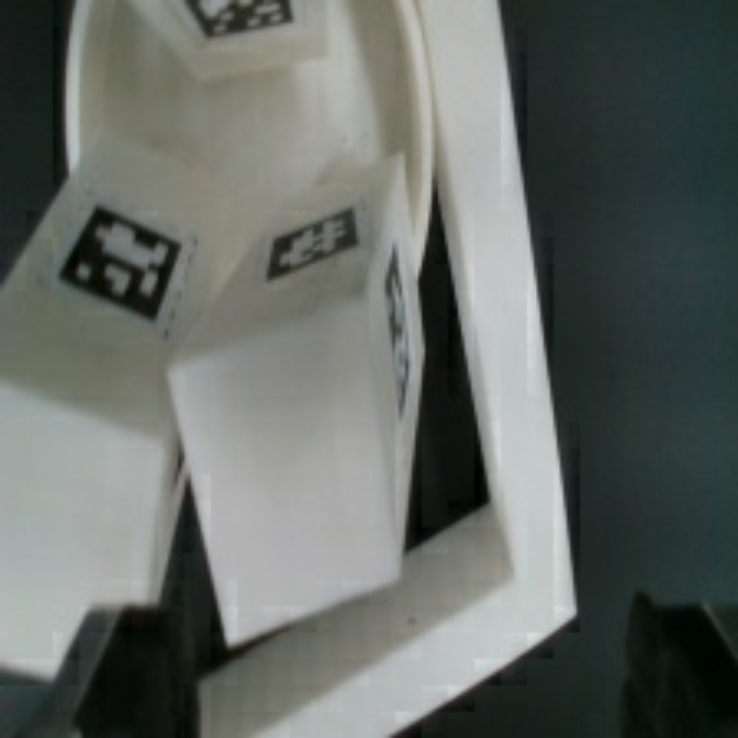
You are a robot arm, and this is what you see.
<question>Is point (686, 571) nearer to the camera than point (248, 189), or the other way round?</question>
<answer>Point (248, 189).</answer>
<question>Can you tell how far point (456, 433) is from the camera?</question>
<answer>20.7 cm.</answer>
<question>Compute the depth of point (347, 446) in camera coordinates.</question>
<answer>9.7 cm.</answer>
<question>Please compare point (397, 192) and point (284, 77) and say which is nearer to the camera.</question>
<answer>Point (397, 192).</answer>
